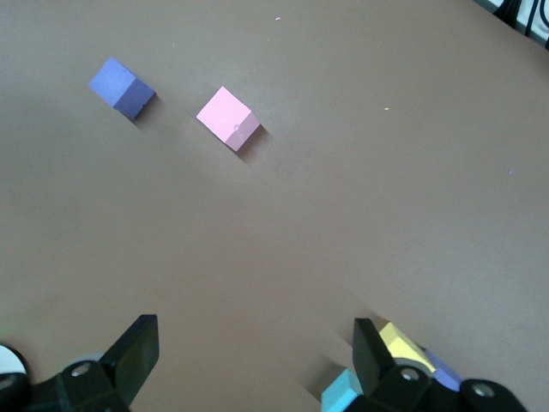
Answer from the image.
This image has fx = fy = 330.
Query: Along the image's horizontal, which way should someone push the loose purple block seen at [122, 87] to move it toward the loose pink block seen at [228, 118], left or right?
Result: right
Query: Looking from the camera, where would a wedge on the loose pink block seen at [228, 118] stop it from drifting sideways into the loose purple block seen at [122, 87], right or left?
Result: left
